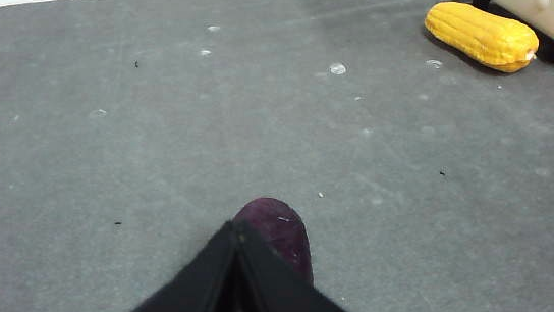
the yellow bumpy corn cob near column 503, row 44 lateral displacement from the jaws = Right 22.8 cm.
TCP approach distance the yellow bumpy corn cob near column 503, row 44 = 29.7 cm.
